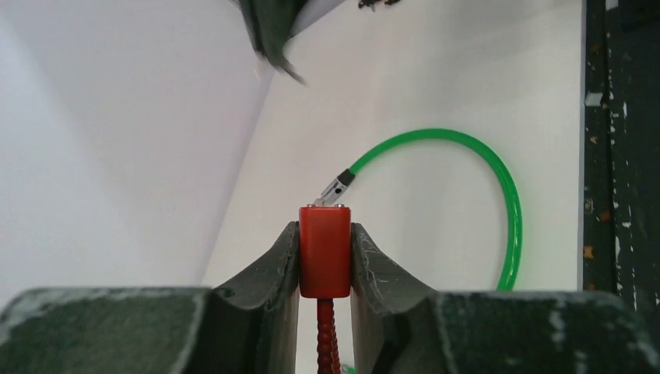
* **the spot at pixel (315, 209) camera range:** 112 millimeters
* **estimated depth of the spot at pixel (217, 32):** 834 millimeters
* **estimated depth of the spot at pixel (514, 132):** 341 millimeters
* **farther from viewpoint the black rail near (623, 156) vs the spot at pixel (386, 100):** the spot at pixel (386, 100)
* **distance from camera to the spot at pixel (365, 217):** 451 millimeters
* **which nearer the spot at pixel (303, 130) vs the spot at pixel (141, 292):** the spot at pixel (141, 292)
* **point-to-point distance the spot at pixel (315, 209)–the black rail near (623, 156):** 283 millimeters
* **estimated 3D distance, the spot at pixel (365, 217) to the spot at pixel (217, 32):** 665 millimeters
